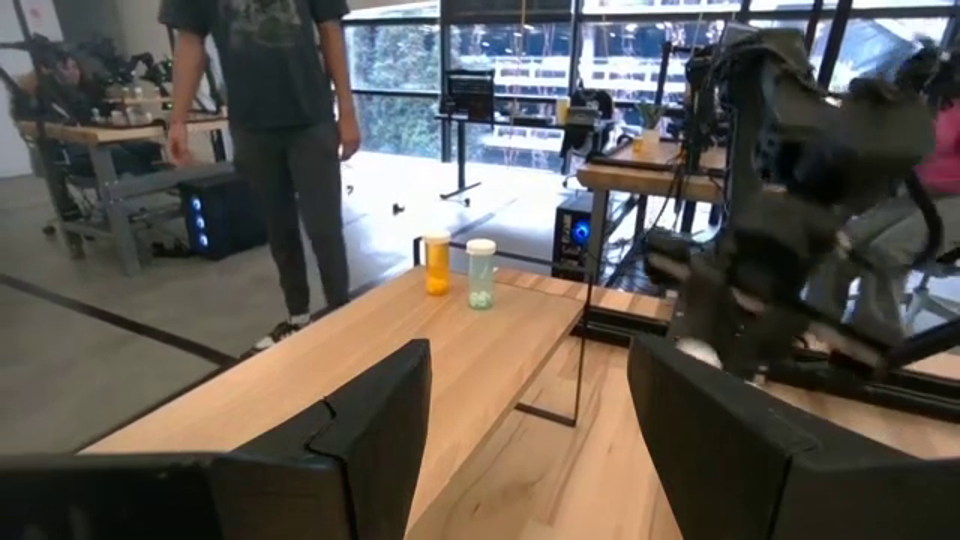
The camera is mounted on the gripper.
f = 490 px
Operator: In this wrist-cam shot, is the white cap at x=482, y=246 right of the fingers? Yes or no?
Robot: no
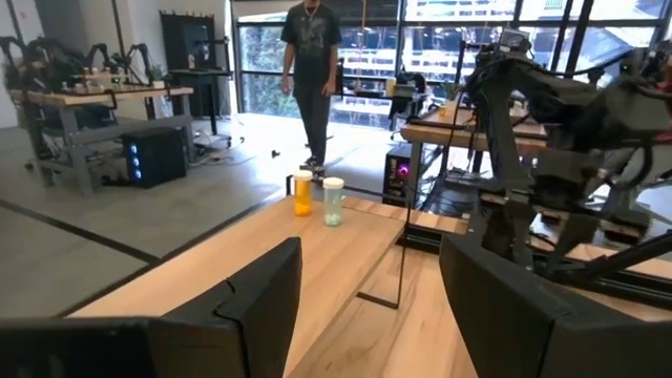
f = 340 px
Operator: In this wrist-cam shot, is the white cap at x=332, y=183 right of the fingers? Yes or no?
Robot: no
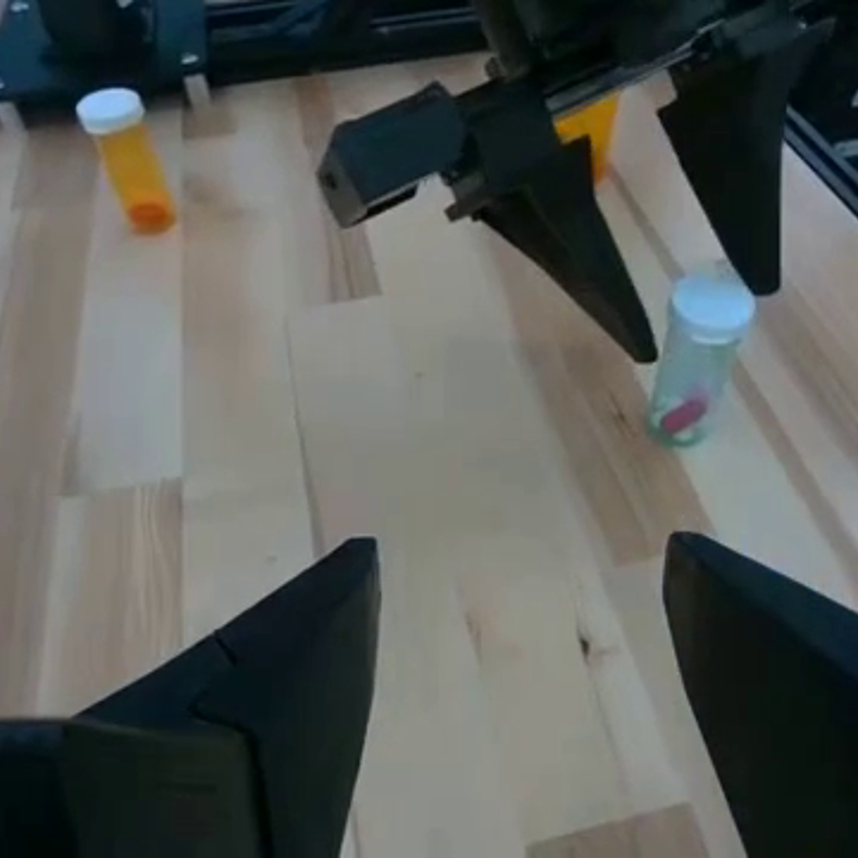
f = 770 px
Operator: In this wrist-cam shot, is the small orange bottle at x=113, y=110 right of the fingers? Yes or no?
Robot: no
